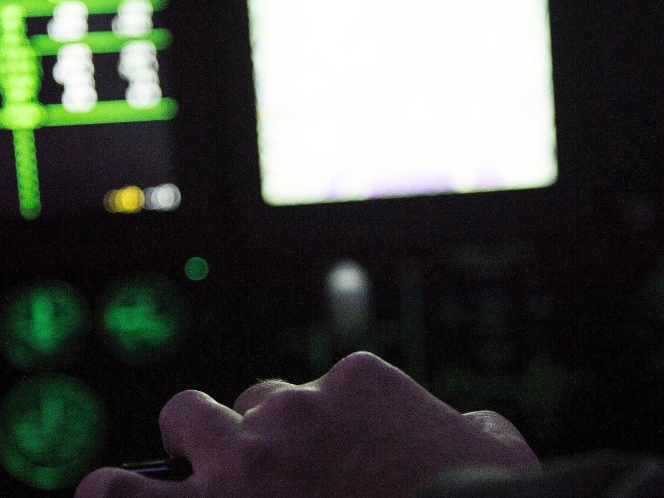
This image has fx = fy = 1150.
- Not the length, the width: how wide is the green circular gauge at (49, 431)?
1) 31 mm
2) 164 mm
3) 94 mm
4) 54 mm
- 4)
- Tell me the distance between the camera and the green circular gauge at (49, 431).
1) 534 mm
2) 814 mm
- 1)
